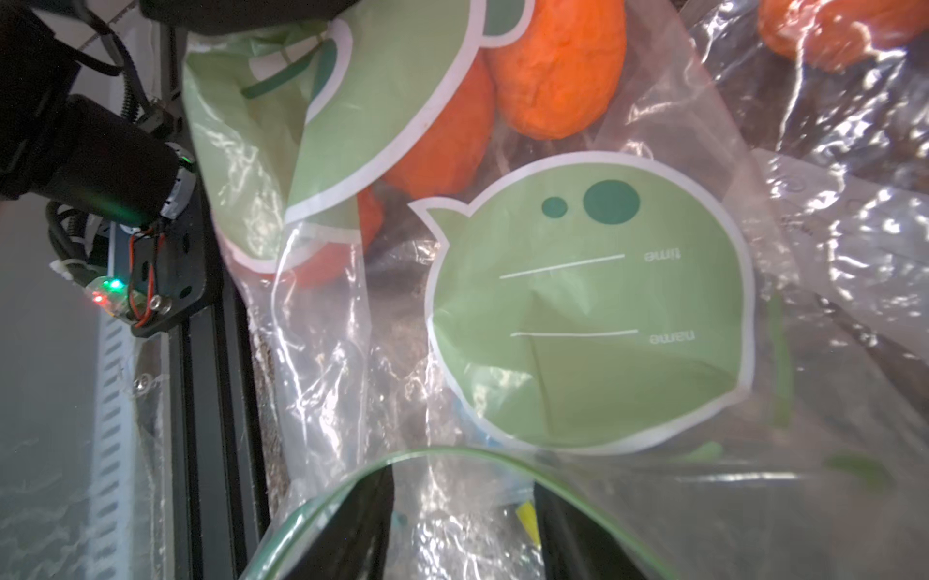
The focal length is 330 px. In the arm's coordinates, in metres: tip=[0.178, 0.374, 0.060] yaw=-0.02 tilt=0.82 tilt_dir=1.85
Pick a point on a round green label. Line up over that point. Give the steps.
Round green label: at (588, 301)
Where the gripper would land: (498, 450)
Gap right in the image ≈ 0.038 m
Gap up in the image ≈ 0.045 m
Image right, in the arm's axes = (cos(yaw), sin(yaw)) = (cos(-0.02), sin(-0.02)) = (1.000, -0.020)
Image up, in the arm's axes = (-sin(yaw), cos(yaw)) = (0.020, 1.000)
Move = gap right × image right + gap up × image up = 0.038 × (1.000, -0.020) + 0.045 × (0.020, 1.000) = (0.039, 0.044) m
Target = tip + move = (0.178, 0.374) + (0.039, 0.044) = (0.217, 0.418) m
Length of the move = √(0.039² + 0.044²) = 0.059 m
Lined up already (within 0.02 m)? 0.059 ≥ 0.02, so no
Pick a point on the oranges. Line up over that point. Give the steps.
Oranges: at (552, 65)
Where the gripper would land: (498, 450)
Gap right in the image ≈ 0.033 m
Gap up in the image ≈ 0.127 m
Image right, in the arm's axes = (cos(yaw), sin(yaw)) = (cos(-0.02), sin(-0.02)) = (1.000, -0.020)
Image up, in the arm's axes = (-sin(yaw), cos(yaw)) = (0.020, 1.000)
Move = gap right × image right + gap up × image up = 0.033 × (1.000, -0.020) + 0.127 × (0.020, 1.000) = (0.036, 0.126) m
Target = tip + move = (0.178, 0.374) + (0.036, 0.126) = (0.214, 0.500) m
Length of the move = √(0.036² + 0.126²) = 0.131 m
Lined up already (within 0.02 m)? 0.131 ≥ 0.02, so no
